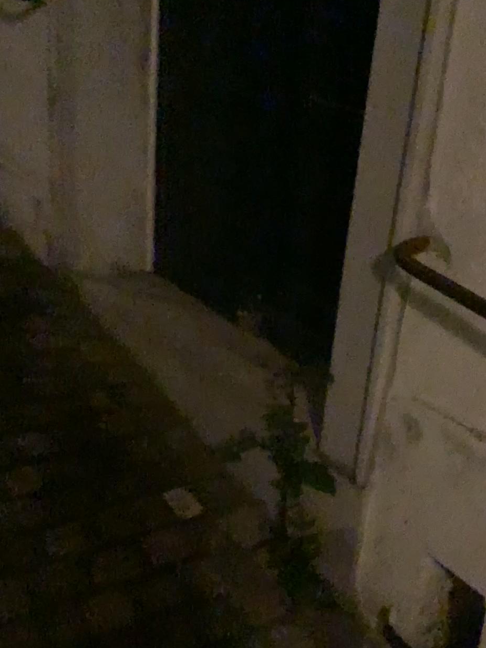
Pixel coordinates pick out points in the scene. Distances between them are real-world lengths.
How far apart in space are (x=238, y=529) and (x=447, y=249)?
0.80m

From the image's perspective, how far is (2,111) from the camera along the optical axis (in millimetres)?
2747

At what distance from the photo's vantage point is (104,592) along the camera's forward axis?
158 cm

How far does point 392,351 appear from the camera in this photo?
1450 millimetres

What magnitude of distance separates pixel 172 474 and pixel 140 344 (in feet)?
1.33

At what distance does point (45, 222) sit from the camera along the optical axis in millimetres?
2552

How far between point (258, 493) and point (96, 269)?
97 cm

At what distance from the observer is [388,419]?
147 centimetres

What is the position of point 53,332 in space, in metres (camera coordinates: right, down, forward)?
(-0.52, 0.02, 2.34)

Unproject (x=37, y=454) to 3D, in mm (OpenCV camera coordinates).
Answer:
(-454, 290, 1888)

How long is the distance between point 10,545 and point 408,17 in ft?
3.90

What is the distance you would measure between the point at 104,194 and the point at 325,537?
1261 mm

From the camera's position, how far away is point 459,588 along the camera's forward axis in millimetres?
1392

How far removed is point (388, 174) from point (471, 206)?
17 cm

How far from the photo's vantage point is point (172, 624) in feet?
5.08

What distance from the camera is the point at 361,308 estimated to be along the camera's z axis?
1480 mm

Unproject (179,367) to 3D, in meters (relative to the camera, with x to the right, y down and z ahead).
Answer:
(-0.15, 0.11, 2.03)

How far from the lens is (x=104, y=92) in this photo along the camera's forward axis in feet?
7.65
